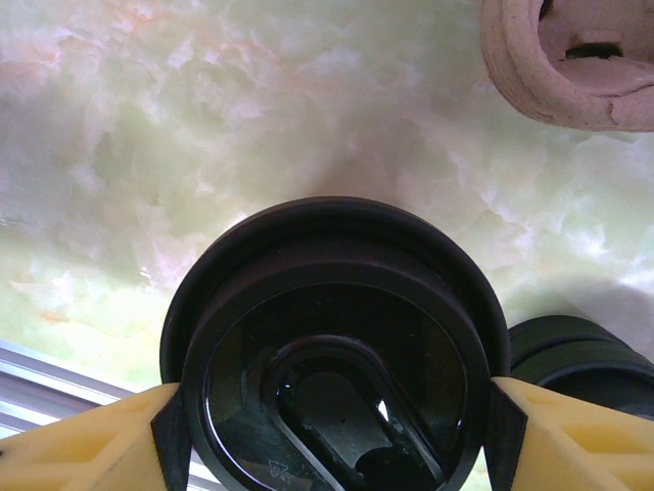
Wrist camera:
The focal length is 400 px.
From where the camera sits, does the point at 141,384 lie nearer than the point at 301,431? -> nope
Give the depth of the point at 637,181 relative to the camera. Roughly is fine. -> about 8 inches
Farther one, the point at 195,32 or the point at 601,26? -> the point at 195,32
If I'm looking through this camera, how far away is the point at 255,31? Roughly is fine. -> about 7 inches
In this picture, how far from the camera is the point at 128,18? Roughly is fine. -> about 7 inches
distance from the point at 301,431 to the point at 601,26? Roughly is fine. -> about 7 inches
